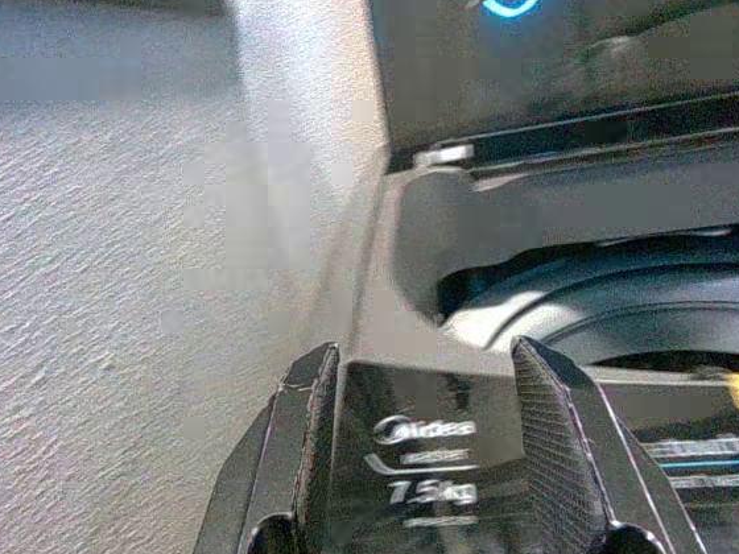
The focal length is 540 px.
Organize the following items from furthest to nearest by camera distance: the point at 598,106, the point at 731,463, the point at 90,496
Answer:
the point at 598,106
the point at 90,496
the point at 731,463

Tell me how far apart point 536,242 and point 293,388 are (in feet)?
1.364

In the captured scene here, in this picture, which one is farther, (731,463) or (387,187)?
(387,187)

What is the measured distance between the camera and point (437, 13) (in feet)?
1.412

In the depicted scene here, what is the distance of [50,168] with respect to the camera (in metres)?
0.288

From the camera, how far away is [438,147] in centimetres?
46.2

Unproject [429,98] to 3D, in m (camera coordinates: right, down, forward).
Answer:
(0.050, -0.150, 0.458)

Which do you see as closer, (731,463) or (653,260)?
(731,463)

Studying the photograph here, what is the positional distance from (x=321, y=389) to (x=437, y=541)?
82 millimetres

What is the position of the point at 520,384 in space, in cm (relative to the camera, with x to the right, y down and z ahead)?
(3.0, 2.2, 10.8)

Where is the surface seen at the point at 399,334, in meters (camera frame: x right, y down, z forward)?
(0.013, 0.026, 0.240)

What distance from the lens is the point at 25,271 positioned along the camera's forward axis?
261 millimetres

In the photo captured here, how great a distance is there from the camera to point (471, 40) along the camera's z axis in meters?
0.437

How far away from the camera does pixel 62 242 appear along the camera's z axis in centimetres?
29.0

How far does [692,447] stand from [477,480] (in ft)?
0.208

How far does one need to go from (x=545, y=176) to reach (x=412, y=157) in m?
0.110

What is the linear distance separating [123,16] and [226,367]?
28.6cm

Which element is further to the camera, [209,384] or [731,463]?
[209,384]

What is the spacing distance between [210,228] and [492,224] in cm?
24.5

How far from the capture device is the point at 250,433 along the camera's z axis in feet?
0.264

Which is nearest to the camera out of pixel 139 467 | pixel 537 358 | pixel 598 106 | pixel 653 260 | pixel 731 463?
pixel 537 358

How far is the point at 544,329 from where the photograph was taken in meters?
0.509

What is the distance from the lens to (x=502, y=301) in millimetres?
495
